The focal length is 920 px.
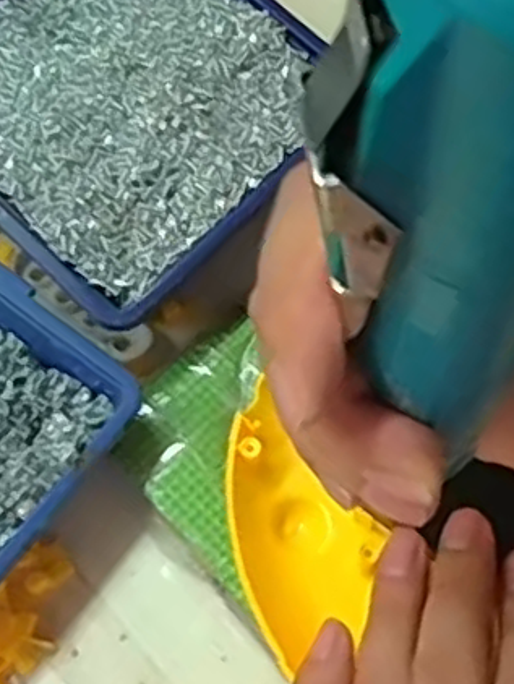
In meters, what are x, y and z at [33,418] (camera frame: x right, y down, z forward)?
(-0.082, 0.028, 0.337)

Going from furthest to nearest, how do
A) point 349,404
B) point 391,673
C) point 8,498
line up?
point 8,498, point 391,673, point 349,404

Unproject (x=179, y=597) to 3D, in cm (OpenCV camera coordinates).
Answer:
(-2.8, 9.0, 33.6)

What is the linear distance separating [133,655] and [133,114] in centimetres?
19.6

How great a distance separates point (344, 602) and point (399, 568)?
2.0 centimetres

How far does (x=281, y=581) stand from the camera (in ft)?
0.972

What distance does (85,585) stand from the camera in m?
0.338

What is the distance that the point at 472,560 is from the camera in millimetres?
277

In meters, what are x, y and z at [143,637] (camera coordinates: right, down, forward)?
(-0.040, 0.103, 0.331)

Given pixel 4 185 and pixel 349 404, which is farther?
pixel 4 185

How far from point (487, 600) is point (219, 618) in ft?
0.339

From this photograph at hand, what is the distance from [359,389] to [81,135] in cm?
20.1

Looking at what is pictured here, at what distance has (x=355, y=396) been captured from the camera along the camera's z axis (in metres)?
0.185

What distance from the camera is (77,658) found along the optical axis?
12.91 inches

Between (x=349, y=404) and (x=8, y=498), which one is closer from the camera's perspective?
(x=349, y=404)

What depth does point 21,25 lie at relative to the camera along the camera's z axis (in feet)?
1.223

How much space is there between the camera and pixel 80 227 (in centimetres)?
33.0

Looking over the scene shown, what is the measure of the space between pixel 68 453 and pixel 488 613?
0.150 meters

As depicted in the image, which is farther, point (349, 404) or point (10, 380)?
point (10, 380)

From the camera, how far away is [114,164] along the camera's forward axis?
341 millimetres

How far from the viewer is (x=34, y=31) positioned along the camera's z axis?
0.372 metres

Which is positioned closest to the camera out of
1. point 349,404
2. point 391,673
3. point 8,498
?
point 349,404

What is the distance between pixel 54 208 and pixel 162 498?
112 mm
